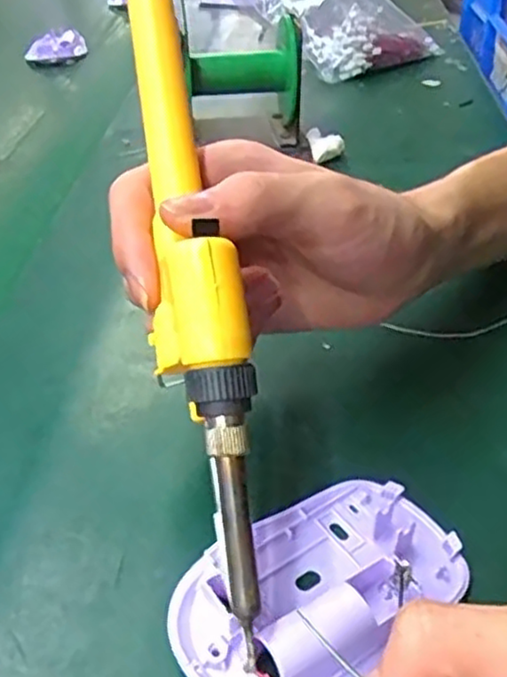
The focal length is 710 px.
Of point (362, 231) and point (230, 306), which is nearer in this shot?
point (230, 306)

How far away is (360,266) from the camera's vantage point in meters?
0.242

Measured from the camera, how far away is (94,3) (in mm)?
1485

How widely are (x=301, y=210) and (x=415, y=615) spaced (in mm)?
119

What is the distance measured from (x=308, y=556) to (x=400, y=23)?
57.4cm

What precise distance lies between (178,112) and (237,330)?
0.284ft

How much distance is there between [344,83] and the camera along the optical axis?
58.7 cm

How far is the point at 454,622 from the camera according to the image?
0.580 ft

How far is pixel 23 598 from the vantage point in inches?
9.03

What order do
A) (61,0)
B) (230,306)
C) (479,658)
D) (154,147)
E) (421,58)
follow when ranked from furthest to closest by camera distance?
1. (61,0)
2. (421,58)
3. (154,147)
4. (230,306)
5. (479,658)

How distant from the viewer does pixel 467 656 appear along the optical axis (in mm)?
172

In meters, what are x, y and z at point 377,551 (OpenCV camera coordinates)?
(0.041, 0.070, 0.243)

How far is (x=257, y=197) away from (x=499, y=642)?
132 millimetres

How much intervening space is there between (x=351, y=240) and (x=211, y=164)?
55mm

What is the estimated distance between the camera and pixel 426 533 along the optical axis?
9.71 inches

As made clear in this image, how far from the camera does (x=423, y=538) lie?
24.5 centimetres

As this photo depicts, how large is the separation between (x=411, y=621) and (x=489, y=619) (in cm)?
1.8

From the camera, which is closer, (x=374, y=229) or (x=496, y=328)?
(x=374, y=229)

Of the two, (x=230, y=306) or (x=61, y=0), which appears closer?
(x=230, y=306)

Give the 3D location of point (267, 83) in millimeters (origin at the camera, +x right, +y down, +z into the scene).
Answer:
(9, -169, 458)

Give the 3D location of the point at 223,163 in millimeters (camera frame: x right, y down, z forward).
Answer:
(-11, -61, 244)

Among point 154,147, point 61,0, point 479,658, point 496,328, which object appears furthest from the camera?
point 61,0

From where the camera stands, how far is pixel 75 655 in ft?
0.707
